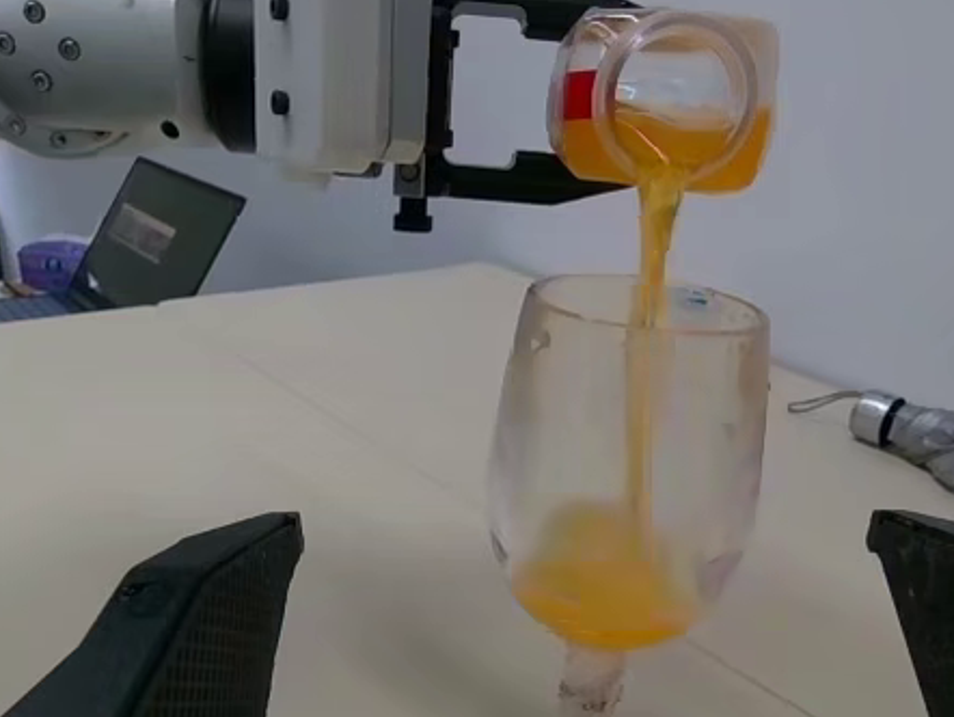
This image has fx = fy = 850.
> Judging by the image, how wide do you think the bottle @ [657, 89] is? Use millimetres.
37 millimetres
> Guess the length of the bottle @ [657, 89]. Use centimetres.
5.8 centimetres
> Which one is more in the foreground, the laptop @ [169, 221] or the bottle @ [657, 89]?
the bottle
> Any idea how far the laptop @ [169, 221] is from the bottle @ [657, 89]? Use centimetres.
105.6 centimetres
